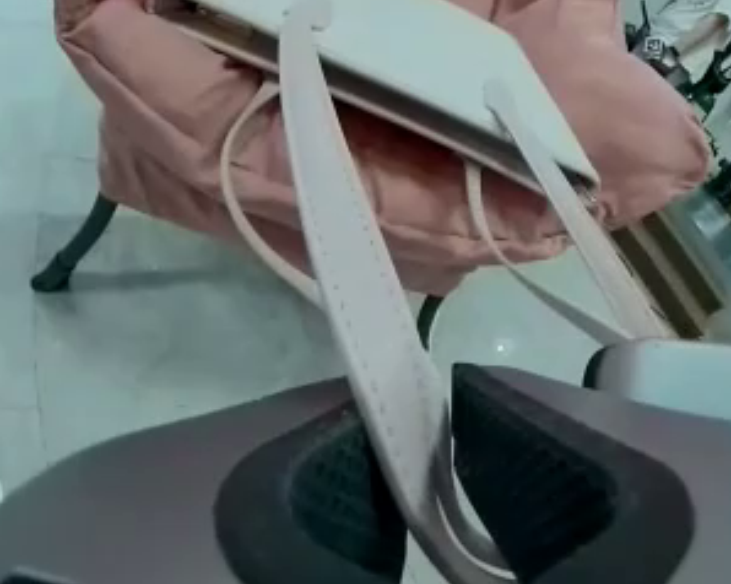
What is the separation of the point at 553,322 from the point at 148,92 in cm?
109.4

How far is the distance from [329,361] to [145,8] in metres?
0.583

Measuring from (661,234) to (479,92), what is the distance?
217.0cm

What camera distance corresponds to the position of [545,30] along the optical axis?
385 millimetres

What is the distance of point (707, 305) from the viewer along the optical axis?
1.603m

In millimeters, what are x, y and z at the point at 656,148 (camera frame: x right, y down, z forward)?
(277, -125, 268)

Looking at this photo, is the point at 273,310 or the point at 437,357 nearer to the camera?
the point at 273,310

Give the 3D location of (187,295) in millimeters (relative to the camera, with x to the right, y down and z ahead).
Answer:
(-292, 15, 619)

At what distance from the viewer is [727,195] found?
3.684 m

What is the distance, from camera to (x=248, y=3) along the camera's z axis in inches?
7.86

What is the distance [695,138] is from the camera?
0.830ft

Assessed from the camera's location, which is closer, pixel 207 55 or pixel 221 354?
pixel 207 55

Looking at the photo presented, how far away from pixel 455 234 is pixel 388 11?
0.638ft

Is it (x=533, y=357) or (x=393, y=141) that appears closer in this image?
(x=393, y=141)

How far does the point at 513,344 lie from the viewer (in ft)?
2.993

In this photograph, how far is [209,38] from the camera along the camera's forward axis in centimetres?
20.4

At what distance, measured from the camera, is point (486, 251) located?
0.301 m

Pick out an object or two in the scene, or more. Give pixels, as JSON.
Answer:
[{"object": "strap", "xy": [364, 278]}]
